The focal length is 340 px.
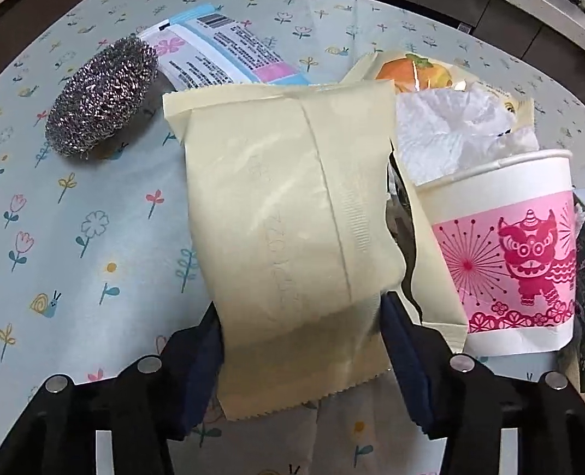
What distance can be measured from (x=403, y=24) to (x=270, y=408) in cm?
35.8

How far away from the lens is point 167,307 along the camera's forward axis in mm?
145

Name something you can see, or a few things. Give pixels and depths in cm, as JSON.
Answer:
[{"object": "beige wrapper", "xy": [296, 212], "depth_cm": 10.9}]

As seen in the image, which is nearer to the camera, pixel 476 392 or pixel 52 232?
pixel 476 392

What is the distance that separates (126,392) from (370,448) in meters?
0.109

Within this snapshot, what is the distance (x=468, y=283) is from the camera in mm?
128

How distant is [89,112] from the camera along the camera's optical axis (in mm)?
142

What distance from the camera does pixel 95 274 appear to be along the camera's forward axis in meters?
0.146

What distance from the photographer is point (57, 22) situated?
251 mm

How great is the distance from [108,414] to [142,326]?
76 mm

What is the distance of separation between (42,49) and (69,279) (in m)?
0.259

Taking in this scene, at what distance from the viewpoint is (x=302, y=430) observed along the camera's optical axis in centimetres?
12.7

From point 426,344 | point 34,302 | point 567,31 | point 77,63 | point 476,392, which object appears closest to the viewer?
point 476,392

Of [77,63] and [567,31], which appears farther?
[567,31]

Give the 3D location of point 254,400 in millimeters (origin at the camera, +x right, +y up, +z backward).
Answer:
(-15, -64, -121)

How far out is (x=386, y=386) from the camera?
0.139 meters

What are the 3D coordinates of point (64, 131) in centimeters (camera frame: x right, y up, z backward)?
(-12.3, 5.4, -14.4)

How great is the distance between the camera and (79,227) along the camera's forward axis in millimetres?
155
